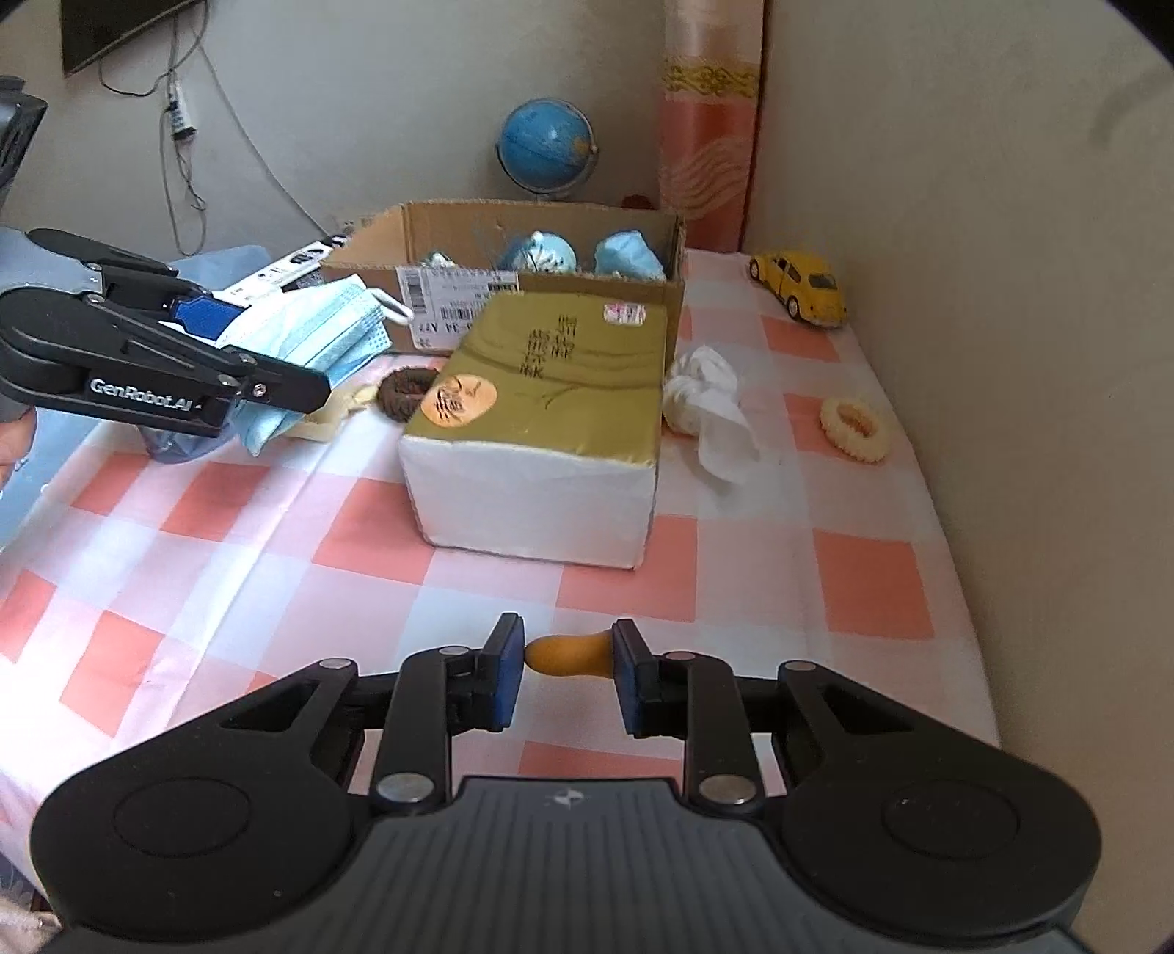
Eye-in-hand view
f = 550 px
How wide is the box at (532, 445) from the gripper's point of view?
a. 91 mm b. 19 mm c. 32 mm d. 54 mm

a. 91 mm

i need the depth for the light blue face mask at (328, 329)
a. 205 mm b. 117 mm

a. 205 mm

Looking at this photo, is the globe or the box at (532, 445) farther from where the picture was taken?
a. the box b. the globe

b. the globe

